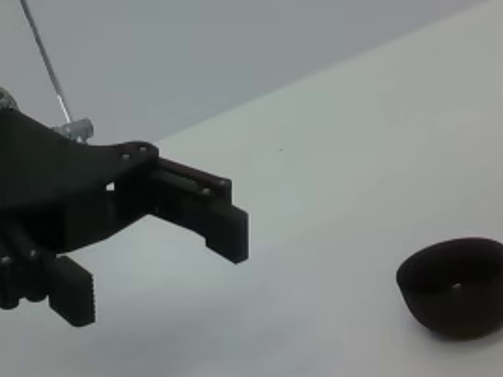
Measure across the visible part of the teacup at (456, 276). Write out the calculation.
True size ≈ 4.8 cm
Endpoints: (444, 240), (477, 338)
Size in pixels = √((477 − 444)² + (338 − 240)²) = 103 px
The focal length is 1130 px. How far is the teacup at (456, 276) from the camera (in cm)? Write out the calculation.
Depth = focal length × true size / size in pixels = 1130 × 4.8 / 103 = 52.7 cm
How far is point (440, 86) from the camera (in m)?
0.822
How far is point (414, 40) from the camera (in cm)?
94.8
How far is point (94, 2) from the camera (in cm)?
88.8
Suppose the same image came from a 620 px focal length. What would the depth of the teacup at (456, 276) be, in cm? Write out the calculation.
Depth = focal length × true size / size in pixels = 620 × 4.8 / 103 = 28.9 cm
